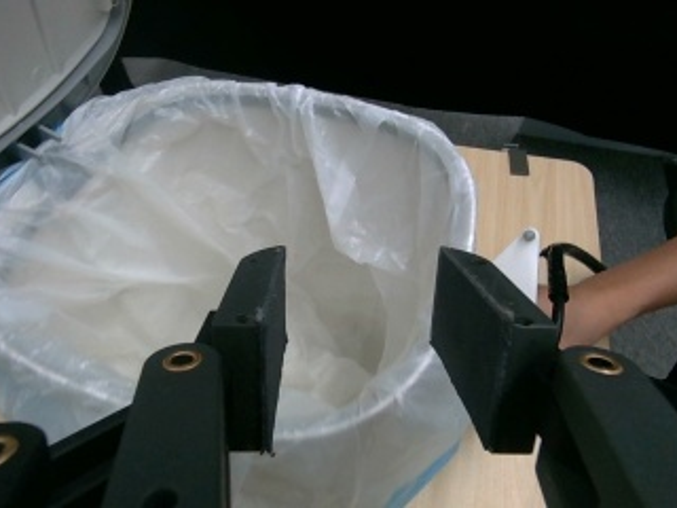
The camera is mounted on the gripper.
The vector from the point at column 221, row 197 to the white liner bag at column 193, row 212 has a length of 22 millimeters.
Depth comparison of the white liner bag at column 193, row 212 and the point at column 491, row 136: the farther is the point at column 491, row 136.
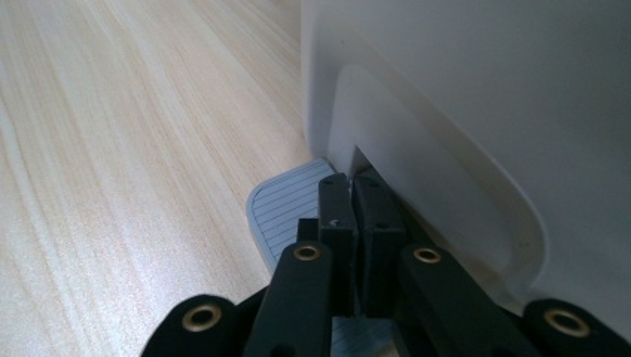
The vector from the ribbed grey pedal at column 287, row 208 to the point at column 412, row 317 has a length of 56 millimeters.
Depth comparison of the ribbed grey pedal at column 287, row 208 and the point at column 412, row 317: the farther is the ribbed grey pedal at column 287, row 208.
